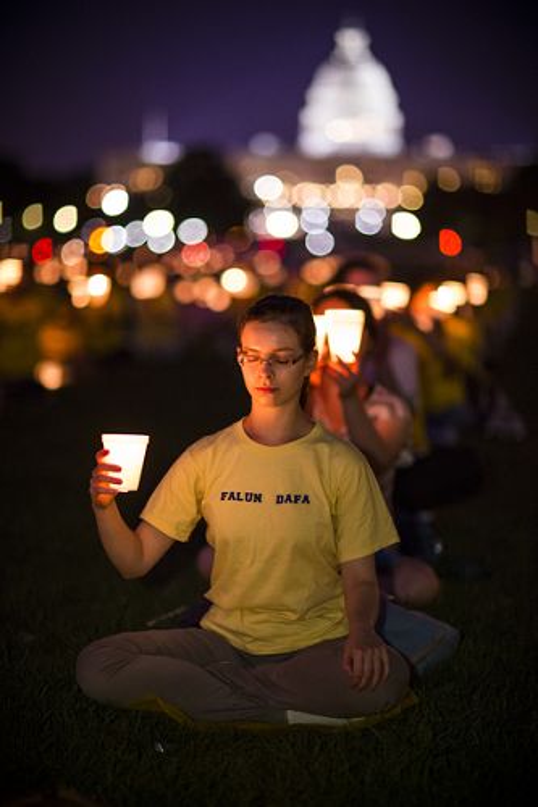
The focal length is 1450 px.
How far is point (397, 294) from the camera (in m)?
12.53
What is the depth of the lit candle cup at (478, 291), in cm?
1589.8
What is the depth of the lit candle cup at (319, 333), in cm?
644.5
